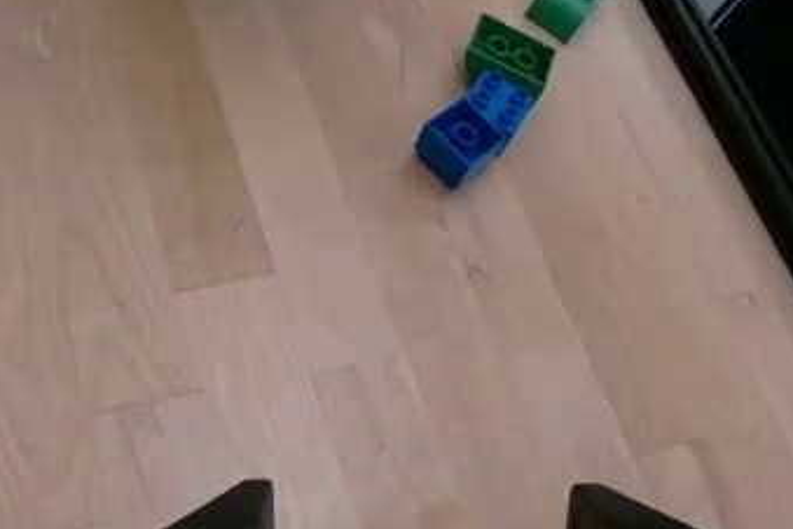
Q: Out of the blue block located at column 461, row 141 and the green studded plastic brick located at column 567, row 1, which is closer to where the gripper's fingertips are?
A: blue block
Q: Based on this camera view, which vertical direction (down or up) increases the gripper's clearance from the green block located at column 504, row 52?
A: down
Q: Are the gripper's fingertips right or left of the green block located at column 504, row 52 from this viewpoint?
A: left
